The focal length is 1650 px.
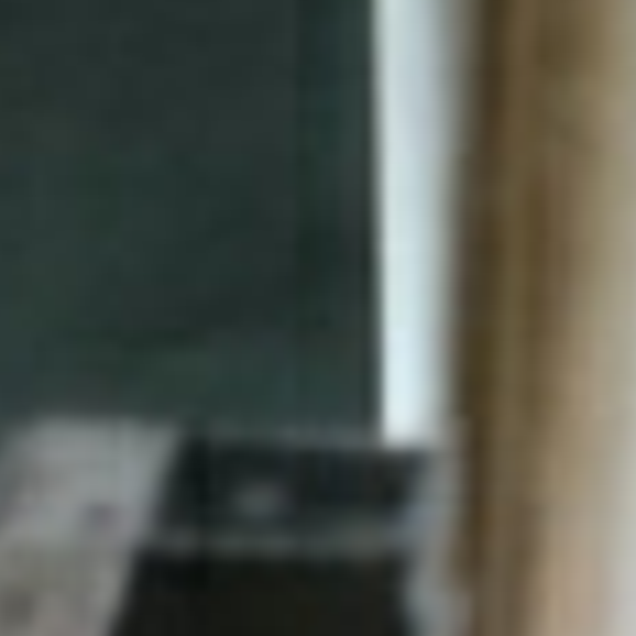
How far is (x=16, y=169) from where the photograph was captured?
727mm

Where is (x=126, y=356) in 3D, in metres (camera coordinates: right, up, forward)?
(-0.086, -0.017, 0.760)

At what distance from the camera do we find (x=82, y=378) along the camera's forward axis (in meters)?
0.775

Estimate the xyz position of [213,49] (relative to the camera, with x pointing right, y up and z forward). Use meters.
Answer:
(-0.040, 0.106, 0.663)

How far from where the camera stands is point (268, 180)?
68.6 cm

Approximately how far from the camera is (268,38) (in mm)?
652

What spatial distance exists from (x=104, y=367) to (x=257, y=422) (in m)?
0.075

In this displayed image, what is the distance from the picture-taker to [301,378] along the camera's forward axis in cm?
73.2

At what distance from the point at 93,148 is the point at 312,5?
125mm

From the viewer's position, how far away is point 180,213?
0.709 meters

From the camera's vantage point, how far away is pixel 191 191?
702 mm

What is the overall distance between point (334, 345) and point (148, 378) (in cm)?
9.6

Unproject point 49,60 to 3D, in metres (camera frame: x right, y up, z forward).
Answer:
(-0.108, 0.105, 0.693)

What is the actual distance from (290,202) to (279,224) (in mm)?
13

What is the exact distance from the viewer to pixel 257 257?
0.707 metres

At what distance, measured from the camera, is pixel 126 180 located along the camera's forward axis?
0.711 metres
